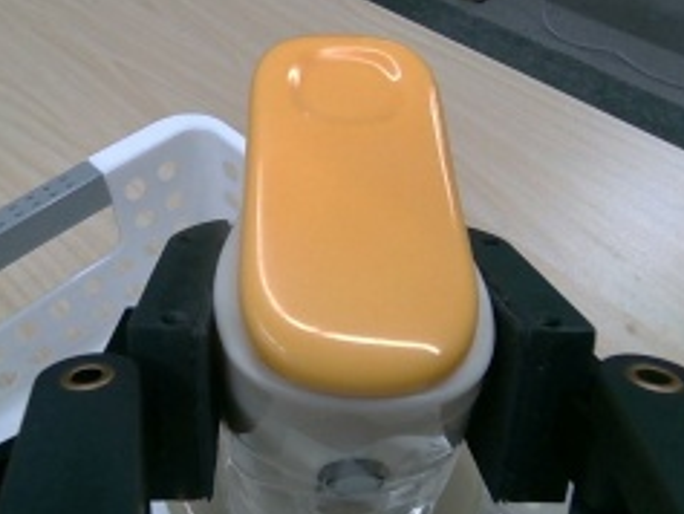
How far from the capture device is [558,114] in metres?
0.36

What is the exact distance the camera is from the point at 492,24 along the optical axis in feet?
5.22

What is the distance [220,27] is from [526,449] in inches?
14.94

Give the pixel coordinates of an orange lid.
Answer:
(353,203)

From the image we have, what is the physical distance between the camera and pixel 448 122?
35.2cm

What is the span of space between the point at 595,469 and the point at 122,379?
52 millimetres

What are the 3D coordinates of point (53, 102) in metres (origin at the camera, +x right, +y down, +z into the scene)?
(-0.166, -0.089, 0.342)

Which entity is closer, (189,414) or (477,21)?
(189,414)

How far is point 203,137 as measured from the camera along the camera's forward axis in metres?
0.22

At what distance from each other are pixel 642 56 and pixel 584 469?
1.68 m

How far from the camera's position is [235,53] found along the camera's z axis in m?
0.38

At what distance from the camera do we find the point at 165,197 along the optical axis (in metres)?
0.23

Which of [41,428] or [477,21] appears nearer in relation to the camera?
[41,428]

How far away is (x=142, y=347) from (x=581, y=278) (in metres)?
0.25

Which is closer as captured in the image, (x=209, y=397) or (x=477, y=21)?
(x=209, y=397)

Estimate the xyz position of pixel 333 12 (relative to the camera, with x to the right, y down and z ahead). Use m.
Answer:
(-0.006, -0.165, 0.419)

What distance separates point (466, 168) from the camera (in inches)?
12.95

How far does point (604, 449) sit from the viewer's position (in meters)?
0.07
